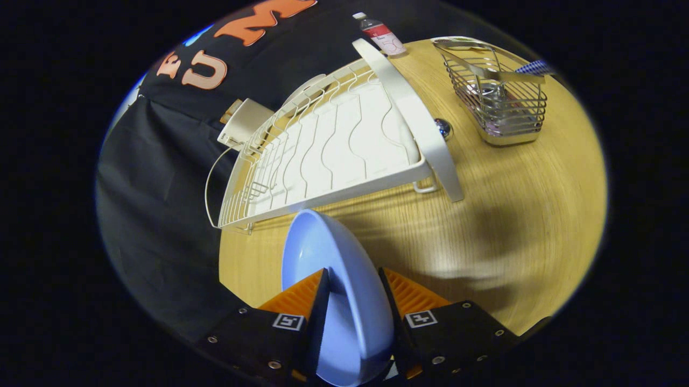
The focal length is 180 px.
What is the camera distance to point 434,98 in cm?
17.6

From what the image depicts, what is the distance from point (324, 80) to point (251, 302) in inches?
20.69

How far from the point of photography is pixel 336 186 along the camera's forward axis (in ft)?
0.740

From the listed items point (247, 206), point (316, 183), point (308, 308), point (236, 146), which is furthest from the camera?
point (236, 146)

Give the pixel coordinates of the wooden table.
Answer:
(511, 215)

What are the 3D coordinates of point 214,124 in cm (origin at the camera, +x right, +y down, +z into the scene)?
(-78.2, -50.5, 69.4)

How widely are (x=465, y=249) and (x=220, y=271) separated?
0.741 meters

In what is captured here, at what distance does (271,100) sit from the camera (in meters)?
0.635

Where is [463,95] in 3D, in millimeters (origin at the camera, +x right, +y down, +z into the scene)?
(110, -116, 113)

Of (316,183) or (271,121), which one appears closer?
(316,183)

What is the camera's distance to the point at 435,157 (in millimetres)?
74

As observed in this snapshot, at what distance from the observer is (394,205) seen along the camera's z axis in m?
0.173

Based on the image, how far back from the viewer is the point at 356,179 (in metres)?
0.208

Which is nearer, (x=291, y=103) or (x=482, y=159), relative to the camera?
(x=482, y=159)

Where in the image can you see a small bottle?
[381, 34]

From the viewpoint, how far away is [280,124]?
0.474 metres

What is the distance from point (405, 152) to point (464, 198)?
83 millimetres

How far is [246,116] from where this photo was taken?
43.9cm

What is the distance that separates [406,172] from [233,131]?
21.55 inches
